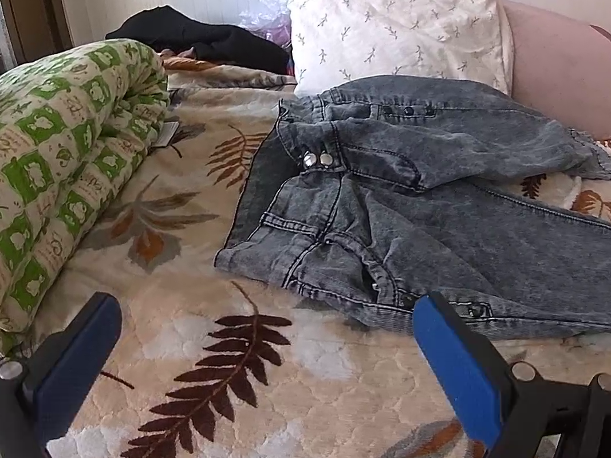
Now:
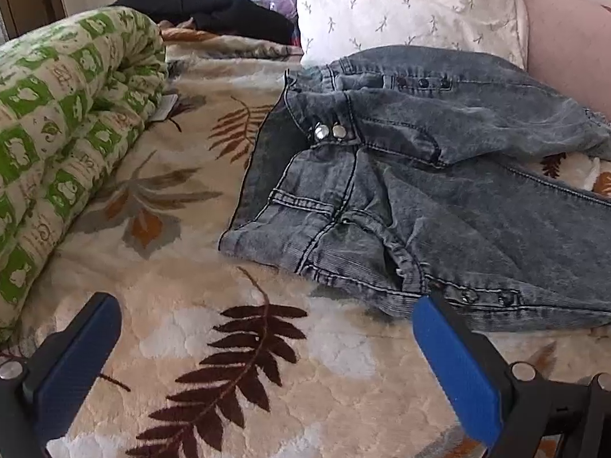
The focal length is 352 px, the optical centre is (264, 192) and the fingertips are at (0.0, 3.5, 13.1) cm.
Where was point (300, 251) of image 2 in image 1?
[286, 267]
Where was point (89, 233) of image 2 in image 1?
[97, 250]
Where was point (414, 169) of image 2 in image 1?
[395, 193]
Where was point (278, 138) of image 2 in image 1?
[270, 165]
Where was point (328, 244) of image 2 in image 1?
[312, 261]
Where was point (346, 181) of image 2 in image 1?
[331, 205]
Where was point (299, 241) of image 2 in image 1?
[285, 259]
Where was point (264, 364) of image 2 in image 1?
[253, 366]
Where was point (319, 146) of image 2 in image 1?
[307, 173]
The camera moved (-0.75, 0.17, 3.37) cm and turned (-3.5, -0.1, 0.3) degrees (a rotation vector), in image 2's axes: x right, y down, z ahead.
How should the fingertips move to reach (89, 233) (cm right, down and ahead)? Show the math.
In image 1: (97, 250)
Lens distortion: large, but it mostly cancels out here
Corrected for the turn = (97, 250) rotated by (3.5, 0.1, -0.3) degrees = (99, 229)
Parallax in x = 99 − 89 = 10 px
Pixels from centre = 99 − 264 = -165 px
Depth = (focal length × move right − pixels from centre × move ahead) ÷ parallax = (352 × (-0.75) − (-165) × 3.37) ÷ 10 = (-264 − (-556.05)) ÷ 10 = 292.05 ÷ 10 = 29.2 cm
Right of the camera ≈ -16.0 cm
Down from the camera ≈ 3.8 cm
From the fingertips = (right, down, depth) − fingertips = (-16.0, 3.8, 29.2) − (0.0, 3.5, 13.1) = (-16.0, 0.3, 16.1) cm
Would closing now pinch that exact spot? no
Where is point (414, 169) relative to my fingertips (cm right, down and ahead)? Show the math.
In image 1: (395, 193)
Lens distortion: too large to triangulate
Depth ≈ 33.2 cm
Right of the camera ≈ 15.1 cm
Down from the camera ≈ -2.3 cm
From the fingertips = (right, down, depth) − fingertips = (15.1, -2.3, 33.2) − (0.0, 3.5, 13.1) = (15.1, -5.8, 20.1) cm
Would closing now pinch that exact spot? no
